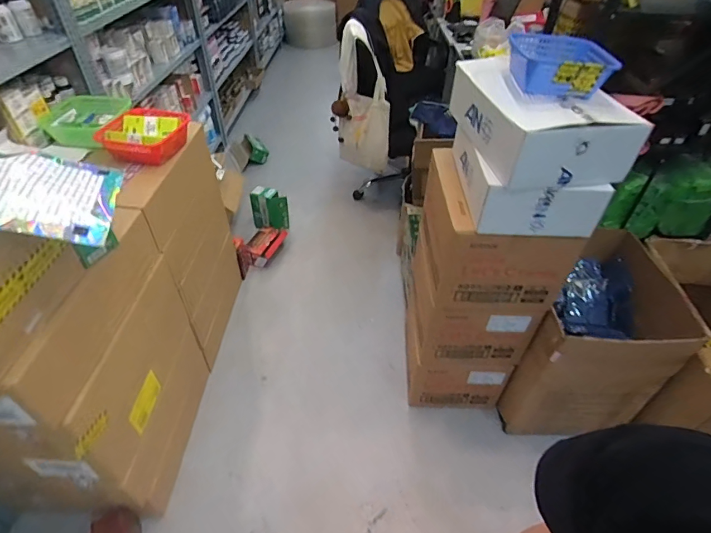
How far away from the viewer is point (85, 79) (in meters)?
1.501

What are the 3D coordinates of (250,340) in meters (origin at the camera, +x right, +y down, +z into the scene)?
(-0.441, 0.312, 1.722)

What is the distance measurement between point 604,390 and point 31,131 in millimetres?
1938

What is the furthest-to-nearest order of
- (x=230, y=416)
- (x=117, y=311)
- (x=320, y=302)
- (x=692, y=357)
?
(x=320, y=302) → (x=230, y=416) → (x=692, y=357) → (x=117, y=311)

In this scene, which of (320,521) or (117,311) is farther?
(320,521)

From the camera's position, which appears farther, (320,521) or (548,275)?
(320,521)

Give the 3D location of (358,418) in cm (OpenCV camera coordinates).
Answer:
(1.1, 56.5, 152.0)

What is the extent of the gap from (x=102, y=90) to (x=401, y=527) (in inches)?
74.39

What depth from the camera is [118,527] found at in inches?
45.33

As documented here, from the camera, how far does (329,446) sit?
1438 millimetres

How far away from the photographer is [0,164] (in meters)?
0.765

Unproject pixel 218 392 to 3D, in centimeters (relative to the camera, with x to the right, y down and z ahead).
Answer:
(-51.2, 47.3, 153.6)

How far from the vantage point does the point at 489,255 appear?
100.6cm

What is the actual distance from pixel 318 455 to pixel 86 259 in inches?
37.61

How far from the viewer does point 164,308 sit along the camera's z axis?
1.244 m

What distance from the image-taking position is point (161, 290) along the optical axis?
1219 mm

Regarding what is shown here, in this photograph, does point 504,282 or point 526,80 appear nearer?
point 526,80

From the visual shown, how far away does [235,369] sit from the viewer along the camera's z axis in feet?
5.309

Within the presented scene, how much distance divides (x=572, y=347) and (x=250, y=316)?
49.08 inches

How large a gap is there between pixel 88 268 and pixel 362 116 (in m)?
1.440

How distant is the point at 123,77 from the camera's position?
1.740 metres

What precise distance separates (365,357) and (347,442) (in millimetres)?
397

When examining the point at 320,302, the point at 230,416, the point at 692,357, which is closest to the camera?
the point at 692,357
